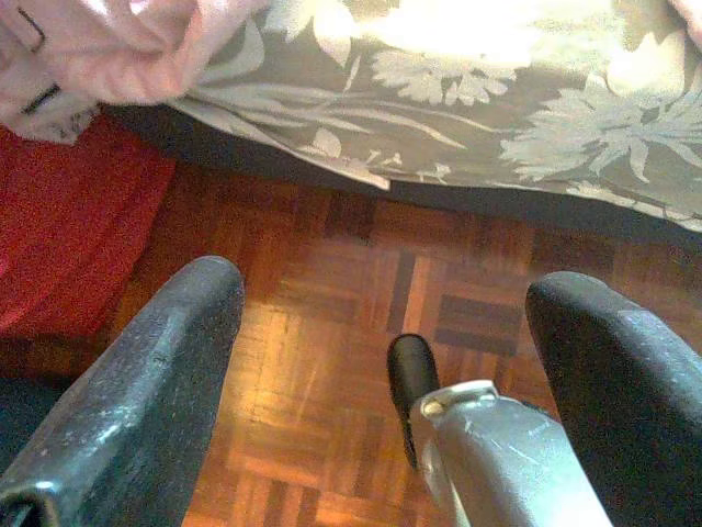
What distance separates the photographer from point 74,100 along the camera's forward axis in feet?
1.388

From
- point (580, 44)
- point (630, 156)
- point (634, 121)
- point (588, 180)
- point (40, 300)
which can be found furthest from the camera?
point (40, 300)

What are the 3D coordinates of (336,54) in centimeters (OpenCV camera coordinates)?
(-1.2, -15.6, 32.5)

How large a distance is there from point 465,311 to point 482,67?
1.405 feet

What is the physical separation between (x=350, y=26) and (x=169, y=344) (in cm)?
30.4

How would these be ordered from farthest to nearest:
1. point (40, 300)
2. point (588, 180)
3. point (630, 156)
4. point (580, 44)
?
point (40, 300)
point (588, 180)
point (630, 156)
point (580, 44)

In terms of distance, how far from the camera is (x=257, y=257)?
702 mm

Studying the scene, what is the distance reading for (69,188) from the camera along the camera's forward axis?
53.7 centimetres

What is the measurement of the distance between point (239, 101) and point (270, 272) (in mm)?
339

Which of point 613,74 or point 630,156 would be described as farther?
point 630,156

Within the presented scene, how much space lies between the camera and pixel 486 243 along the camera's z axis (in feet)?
2.242

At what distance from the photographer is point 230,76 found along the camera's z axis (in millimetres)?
363

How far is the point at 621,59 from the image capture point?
29.5 centimetres

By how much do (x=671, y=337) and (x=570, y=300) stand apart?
0.065 feet

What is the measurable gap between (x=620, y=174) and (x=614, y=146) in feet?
0.176

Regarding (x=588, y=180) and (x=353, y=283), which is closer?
(x=588, y=180)

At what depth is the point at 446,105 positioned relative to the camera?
1.166ft

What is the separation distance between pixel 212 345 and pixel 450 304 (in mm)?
626

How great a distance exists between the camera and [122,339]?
0.066 metres

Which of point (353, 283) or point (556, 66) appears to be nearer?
point (556, 66)

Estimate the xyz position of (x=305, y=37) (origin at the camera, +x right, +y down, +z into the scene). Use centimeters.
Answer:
(-3.4, -16.4, 31.7)

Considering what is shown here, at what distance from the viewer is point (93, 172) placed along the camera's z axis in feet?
1.853

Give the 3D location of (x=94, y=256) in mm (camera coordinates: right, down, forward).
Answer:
(-356, -12, 609)
